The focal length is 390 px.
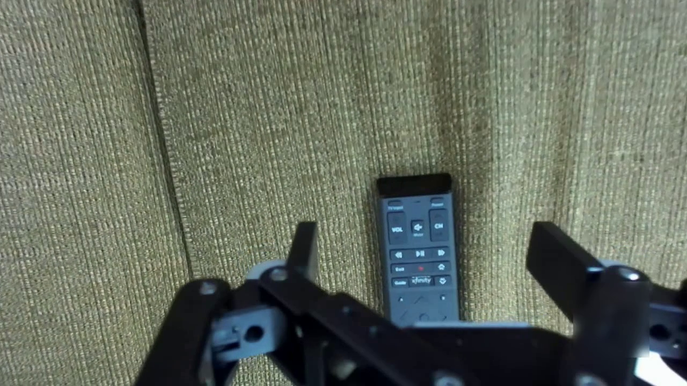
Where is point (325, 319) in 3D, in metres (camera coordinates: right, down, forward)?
(-0.005, 0.028, 0.088)

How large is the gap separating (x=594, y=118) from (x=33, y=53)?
34.3cm

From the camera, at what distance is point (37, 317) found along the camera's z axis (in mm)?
267

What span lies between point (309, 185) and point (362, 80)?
2.83 inches

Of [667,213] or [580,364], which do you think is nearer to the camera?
[580,364]

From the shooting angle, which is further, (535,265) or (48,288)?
(48,288)

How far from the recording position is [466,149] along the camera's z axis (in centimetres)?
23.7

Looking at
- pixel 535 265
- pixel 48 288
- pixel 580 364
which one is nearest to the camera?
pixel 580 364

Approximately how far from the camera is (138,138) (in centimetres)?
25.1

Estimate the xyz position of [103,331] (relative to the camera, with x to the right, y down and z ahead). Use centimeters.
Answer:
(-16.5, 9.3, 26.9)

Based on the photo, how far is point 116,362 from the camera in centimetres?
27.2

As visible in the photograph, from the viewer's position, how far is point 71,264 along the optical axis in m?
0.262

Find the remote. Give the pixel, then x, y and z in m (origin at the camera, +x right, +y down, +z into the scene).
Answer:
[422, 255], at (0.046, 0.037, 0.239)

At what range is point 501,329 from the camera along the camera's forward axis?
9.4 centimetres

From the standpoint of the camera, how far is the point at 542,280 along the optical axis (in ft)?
0.487

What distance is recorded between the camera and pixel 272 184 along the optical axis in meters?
0.250

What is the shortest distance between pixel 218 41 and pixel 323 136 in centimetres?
8.5

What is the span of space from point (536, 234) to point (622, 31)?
15.1 centimetres
